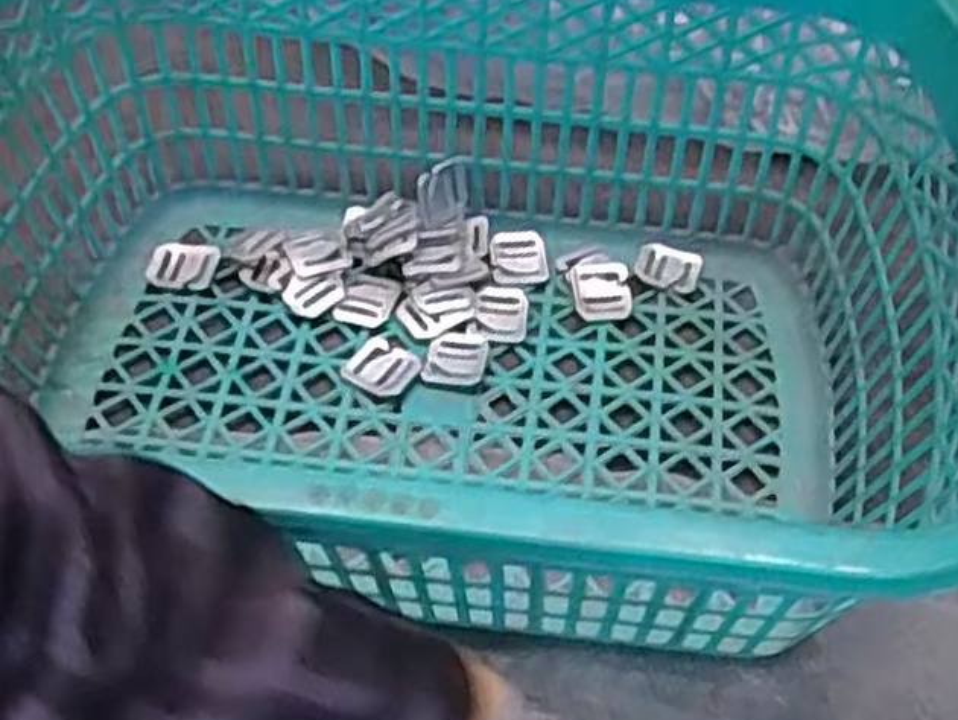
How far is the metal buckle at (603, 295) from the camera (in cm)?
56.4
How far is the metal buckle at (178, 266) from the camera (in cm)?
56.5
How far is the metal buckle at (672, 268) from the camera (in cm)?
57.9
